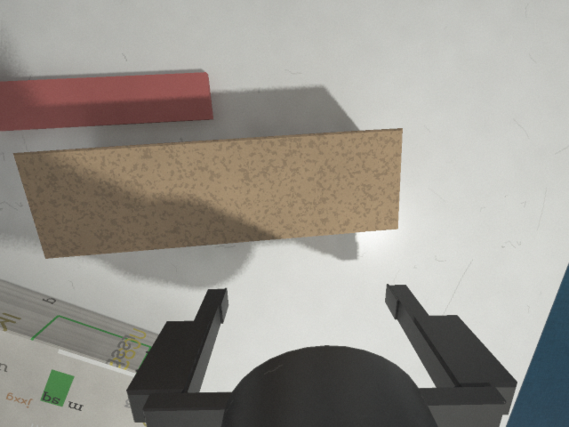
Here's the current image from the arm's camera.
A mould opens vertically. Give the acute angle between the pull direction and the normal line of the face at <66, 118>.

0°

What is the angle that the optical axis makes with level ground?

74°

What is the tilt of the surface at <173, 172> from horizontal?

0°

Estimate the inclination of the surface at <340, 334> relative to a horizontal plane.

0°

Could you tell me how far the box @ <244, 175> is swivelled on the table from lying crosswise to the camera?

4°

